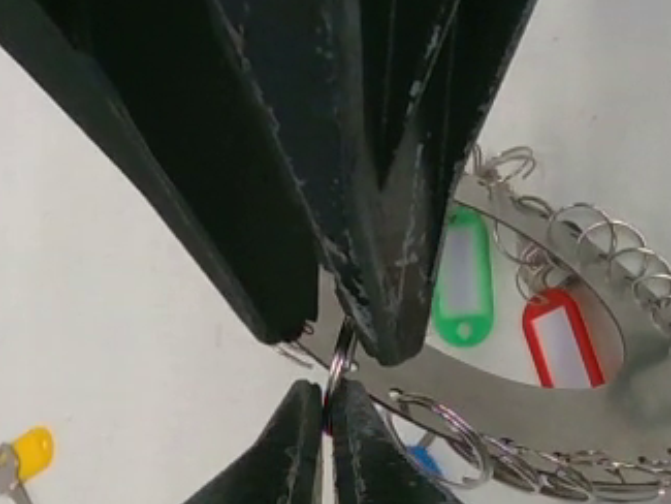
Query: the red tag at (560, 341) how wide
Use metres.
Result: My estimate is 0.019 m.
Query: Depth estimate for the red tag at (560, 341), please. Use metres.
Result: Close to 0.262 m.
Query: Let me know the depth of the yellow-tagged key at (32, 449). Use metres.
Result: Its depth is about 0.422 m.
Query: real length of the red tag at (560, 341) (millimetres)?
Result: Maybe 32 mm.
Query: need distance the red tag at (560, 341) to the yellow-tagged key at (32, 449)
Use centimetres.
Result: 28.8 cm
